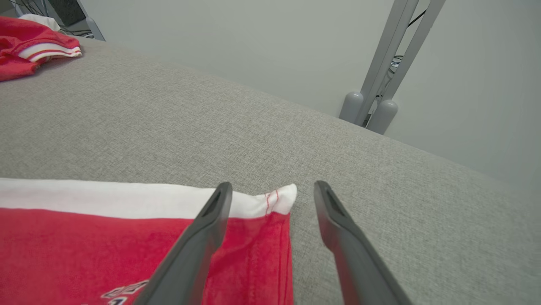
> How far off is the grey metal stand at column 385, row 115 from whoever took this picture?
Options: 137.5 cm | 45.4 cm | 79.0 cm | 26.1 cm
45.4 cm
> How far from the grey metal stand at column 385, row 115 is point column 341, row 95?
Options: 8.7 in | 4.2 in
4.2 in
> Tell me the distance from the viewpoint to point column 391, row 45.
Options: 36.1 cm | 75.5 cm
36.1 cm
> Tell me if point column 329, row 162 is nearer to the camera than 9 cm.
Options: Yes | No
No
